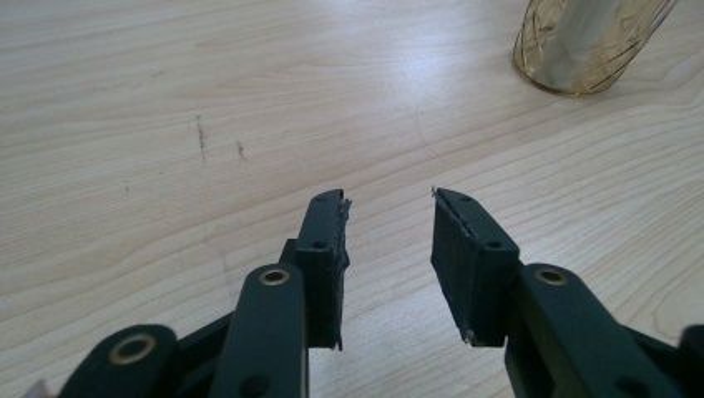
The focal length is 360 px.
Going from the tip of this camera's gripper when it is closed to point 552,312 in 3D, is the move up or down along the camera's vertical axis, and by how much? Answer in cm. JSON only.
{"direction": "down", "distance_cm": 1.7}

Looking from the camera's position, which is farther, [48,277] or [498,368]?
[48,277]

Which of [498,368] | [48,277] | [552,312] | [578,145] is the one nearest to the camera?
[552,312]

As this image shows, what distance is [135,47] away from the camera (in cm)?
26.8

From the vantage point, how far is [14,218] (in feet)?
0.601

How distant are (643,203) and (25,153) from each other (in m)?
0.346

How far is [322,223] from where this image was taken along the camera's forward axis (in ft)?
0.288

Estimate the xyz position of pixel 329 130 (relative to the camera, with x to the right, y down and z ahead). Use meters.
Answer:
(-0.014, -0.042, 0.220)

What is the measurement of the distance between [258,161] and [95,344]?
0.370 ft

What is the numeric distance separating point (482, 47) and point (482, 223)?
0.767 feet

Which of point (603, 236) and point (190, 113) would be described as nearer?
point (603, 236)

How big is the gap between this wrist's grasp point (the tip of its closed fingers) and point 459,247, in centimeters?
3.2

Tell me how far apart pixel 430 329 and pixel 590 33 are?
0.631 ft

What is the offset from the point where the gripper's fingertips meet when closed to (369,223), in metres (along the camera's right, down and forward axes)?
(-0.001, 0.010, 0.071)

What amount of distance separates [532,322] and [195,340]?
61 millimetres

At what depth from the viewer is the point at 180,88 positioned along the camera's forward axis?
0.793ft

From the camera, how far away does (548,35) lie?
22.1 cm

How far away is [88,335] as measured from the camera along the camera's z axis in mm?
150

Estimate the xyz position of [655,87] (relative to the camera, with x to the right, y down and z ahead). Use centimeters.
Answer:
(20.8, -7.7, 24.6)

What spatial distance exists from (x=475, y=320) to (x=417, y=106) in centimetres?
17.7

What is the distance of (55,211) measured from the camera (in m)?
0.185

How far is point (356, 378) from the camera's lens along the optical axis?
0.141 metres

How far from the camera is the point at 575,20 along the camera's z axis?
0.677ft

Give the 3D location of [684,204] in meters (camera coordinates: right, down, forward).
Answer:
(0.176, 0.003, 0.190)

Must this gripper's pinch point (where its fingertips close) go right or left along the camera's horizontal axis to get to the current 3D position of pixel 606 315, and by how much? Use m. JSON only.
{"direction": "right", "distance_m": 0.032}

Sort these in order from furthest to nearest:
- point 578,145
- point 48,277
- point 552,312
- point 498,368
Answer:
point 578,145 > point 48,277 > point 498,368 > point 552,312
